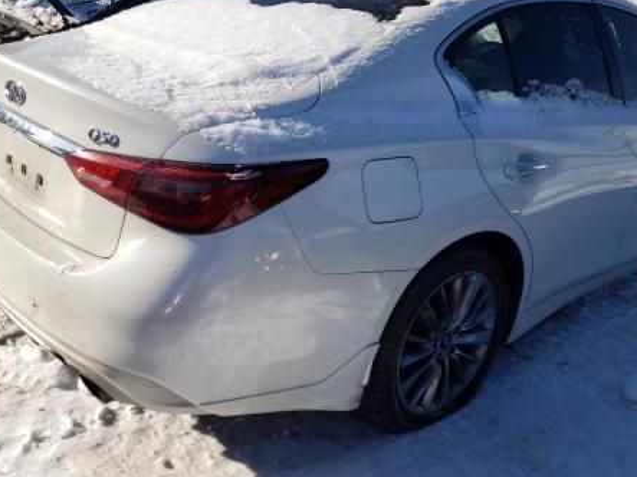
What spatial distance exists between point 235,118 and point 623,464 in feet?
6.06

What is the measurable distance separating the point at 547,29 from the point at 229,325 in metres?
1.87

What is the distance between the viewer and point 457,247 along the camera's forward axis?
2472 millimetres

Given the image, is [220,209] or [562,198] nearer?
[220,209]

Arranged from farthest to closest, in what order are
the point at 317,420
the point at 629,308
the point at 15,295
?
1. the point at 629,308
2. the point at 317,420
3. the point at 15,295

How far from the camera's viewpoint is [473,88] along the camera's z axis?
2.53 meters

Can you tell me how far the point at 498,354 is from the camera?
3252mm

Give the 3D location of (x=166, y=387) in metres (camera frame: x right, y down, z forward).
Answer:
(-0.41, 0.40, 2.01)

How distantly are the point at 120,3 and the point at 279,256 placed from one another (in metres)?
4.35

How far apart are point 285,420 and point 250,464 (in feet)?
0.90

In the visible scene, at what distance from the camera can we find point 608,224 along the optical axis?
3.14 metres

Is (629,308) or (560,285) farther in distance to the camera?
(629,308)

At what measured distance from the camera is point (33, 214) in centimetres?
228

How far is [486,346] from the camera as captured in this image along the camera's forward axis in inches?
111

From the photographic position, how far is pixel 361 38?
95.1 inches

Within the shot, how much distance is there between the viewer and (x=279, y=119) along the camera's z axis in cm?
203

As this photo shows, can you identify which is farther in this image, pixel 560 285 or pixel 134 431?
pixel 560 285

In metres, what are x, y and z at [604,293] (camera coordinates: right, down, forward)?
(1.57, 0.30, 3.91)

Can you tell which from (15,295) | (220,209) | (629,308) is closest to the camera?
(220,209)

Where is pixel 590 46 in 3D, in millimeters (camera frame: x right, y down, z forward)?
(1190, -841, 3096)

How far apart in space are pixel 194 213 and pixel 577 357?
6.96 feet

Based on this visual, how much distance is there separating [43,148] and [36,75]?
0.84ft

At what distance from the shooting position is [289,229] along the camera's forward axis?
6.43ft
